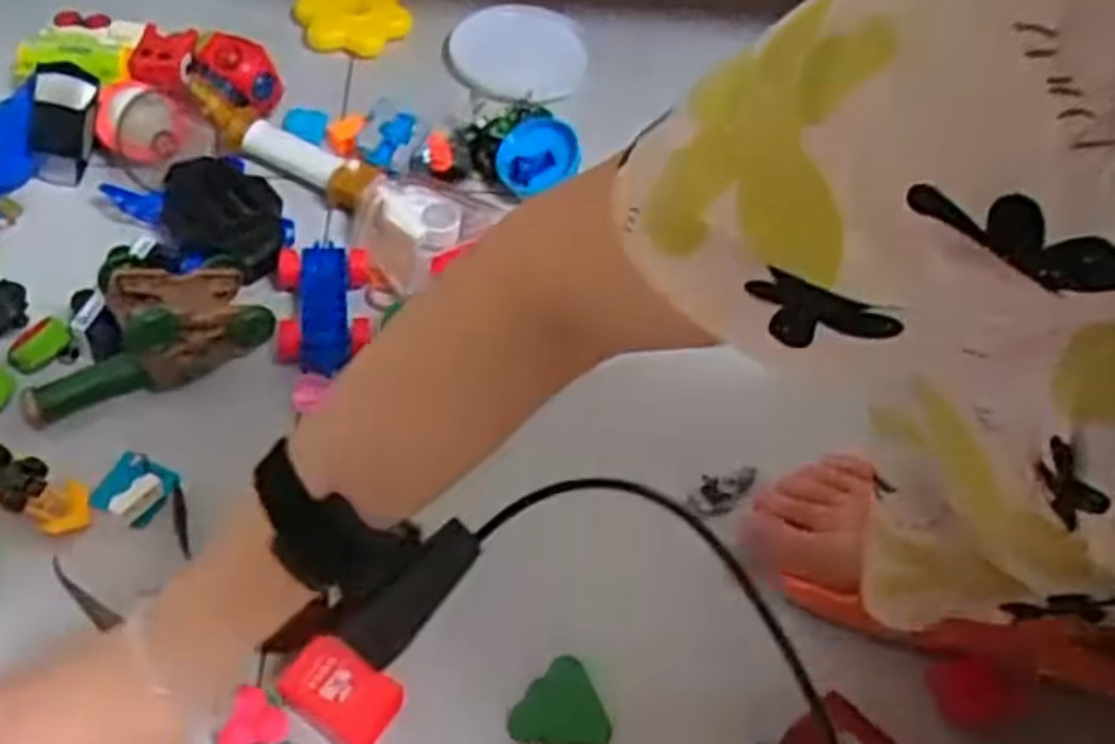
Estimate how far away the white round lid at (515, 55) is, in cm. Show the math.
Edges: (443, 54), (587, 54)
Actual size ≈ 13.8 cm
Size in pixels = 587 − 443 = 144 px
Focal length ≈ 1030 px
Distance = focal length × actual size ÷ size in pixels = 1030 × 13.8 ÷ 144 = 98.7 cm
